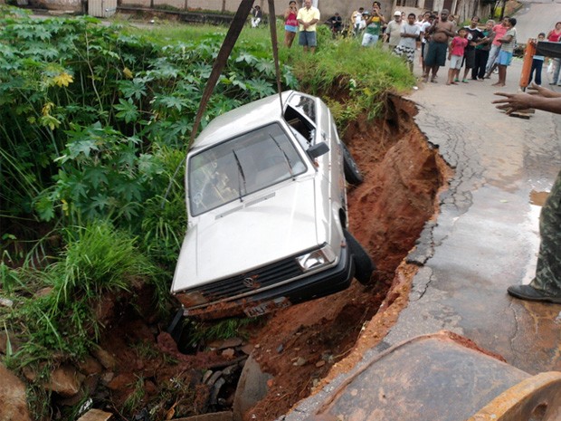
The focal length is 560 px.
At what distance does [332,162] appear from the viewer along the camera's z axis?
6238 millimetres

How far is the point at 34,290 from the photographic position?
6.07 metres

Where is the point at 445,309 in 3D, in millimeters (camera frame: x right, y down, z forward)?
(1164, 695, 3930)

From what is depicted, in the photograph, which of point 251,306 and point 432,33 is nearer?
point 251,306

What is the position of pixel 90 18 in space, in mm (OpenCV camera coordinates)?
(-3543, -3569, 10375)

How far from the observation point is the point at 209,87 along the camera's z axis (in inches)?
116

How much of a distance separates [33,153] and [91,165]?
2298 millimetres

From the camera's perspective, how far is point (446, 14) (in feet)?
37.7

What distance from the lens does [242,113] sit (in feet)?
22.9

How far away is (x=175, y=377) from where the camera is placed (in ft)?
18.9

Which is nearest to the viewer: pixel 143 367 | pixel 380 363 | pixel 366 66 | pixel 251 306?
pixel 380 363

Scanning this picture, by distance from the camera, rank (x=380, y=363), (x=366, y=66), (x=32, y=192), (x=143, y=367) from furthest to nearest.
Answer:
(x=366, y=66), (x=32, y=192), (x=143, y=367), (x=380, y=363)

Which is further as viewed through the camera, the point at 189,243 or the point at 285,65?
the point at 285,65

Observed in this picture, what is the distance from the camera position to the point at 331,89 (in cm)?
1061

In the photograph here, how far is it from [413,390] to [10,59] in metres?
8.79

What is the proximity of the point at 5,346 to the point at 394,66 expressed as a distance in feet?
26.5

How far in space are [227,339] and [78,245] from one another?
192 centimetres

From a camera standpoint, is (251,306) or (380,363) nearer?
(380,363)

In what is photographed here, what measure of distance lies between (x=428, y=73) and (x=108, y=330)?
8.93 m

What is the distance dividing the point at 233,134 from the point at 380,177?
2636 millimetres

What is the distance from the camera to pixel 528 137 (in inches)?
316

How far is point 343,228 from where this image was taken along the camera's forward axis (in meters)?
5.42

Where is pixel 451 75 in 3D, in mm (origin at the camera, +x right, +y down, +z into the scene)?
(3687, -2899, 11992)
